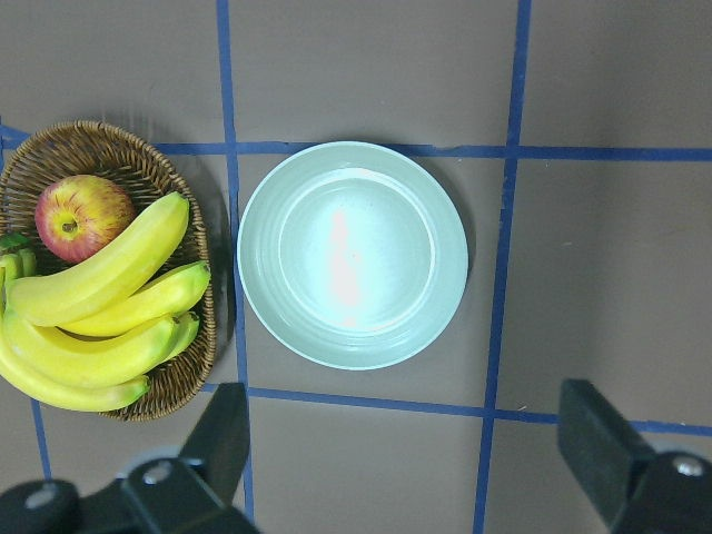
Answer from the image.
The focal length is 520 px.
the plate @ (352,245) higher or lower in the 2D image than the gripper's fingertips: higher
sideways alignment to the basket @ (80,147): 266 mm left
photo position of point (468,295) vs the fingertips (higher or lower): higher
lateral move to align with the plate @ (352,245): 29 mm left
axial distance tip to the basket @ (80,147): 310 mm
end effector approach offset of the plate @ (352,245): 299 mm
